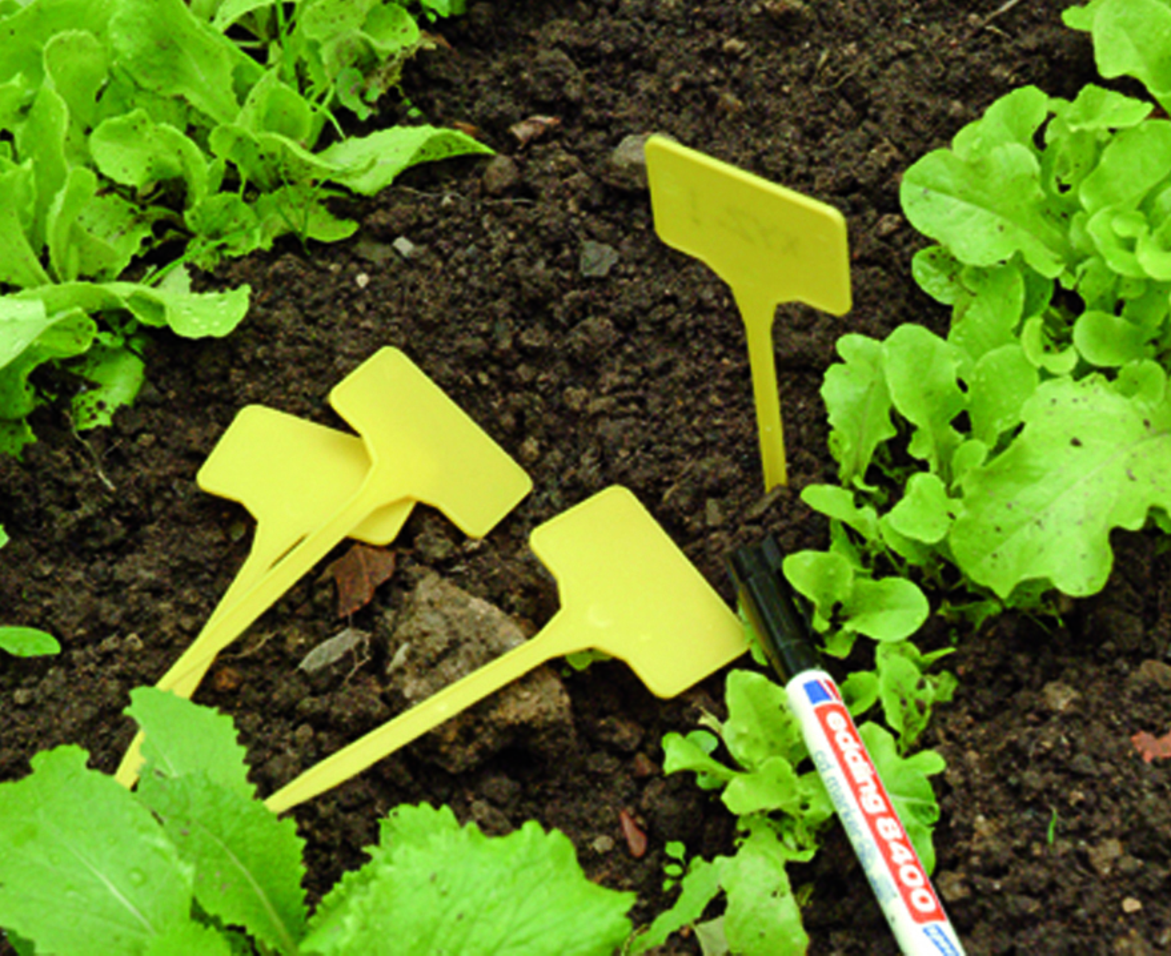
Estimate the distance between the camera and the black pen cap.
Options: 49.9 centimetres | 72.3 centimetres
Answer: 49.9 centimetres
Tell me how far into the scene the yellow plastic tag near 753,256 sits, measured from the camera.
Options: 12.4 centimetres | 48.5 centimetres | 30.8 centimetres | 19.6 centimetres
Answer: 48.5 centimetres
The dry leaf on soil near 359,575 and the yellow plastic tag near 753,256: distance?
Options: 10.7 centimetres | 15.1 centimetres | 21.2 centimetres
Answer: 15.1 centimetres
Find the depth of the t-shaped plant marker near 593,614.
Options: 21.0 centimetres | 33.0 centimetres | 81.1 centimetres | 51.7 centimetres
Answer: 51.7 centimetres
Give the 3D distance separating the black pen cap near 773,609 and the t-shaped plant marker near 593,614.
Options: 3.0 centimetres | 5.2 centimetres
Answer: 5.2 centimetres
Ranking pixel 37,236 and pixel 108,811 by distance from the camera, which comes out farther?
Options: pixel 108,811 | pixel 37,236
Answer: pixel 37,236
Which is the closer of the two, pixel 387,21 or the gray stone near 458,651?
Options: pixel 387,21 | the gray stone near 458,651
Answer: the gray stone near 458,651
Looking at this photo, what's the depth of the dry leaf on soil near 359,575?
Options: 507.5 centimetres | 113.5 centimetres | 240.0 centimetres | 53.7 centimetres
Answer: 53.7 centimetres
